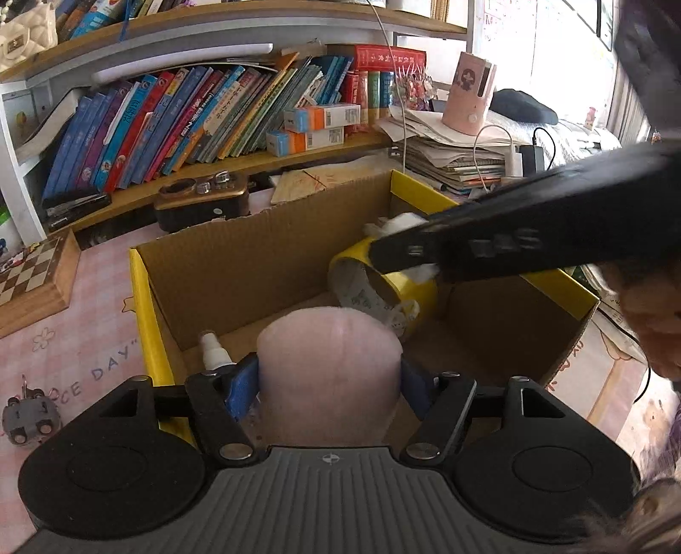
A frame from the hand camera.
Input: How far off is point (104, 179) from whoever took this picture?
A) 0.198 m
B) 0.950 m
C) 2.078 m
D) 0.434 m
Output: D
Input: What is the distance between the camera and point (270, 345)?
A) 0.070 m
B) 0.120 m
Output: B
Input: What's the distance to point (550, 449) from the camera position?
A) 0.226 m
B) 0.051 m
C) 0.107 m
D) 0.479 m
Output: B
Input: Using depth, how far is point (261, 378) from point (179, 228)?
A) 0.165 m
B) 0.356 m
Output: B
Input: From this vantage point, how far off is point (261, 378)?
A) 0.226 m
B) 0.119 m
Output: B
Input: How much further away from here is point (179, 228) than point (538, 303)?
A) 0.216 m
B) 0.059 m
C) 0.113 m
D) 0.031 m
Output: A
